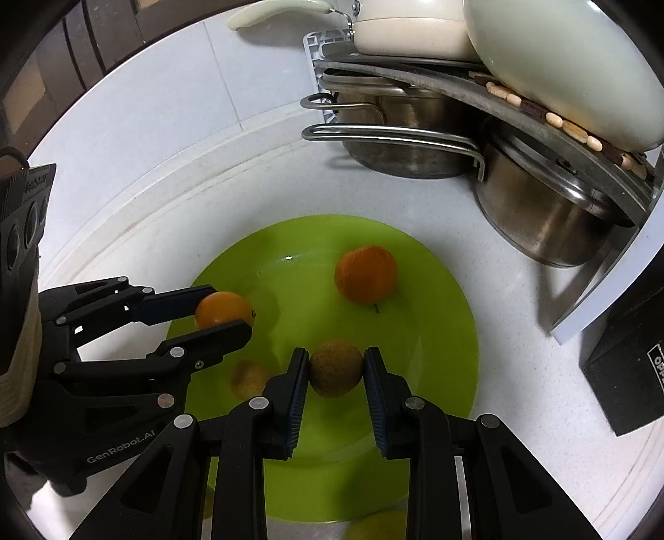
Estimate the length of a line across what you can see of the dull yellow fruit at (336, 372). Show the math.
Real span: about 2.6 cm
Opposite edges: (336, 340), (336, 397)
Span in pixels = 397 - 340 = 57 px
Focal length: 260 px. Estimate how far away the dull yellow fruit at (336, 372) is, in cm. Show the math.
Distance from the camera = focal length * real span / span in pixels = 260 * 2.6 / 57 = 11.9 cm
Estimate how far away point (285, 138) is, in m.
0.34
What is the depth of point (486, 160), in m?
0.17
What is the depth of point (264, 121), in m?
0.31
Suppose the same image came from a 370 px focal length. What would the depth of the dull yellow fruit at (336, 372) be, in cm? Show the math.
Distance from the camera = focal length * real span / span in pixels = 370 * 2.6 / 57 = 16.9 cm
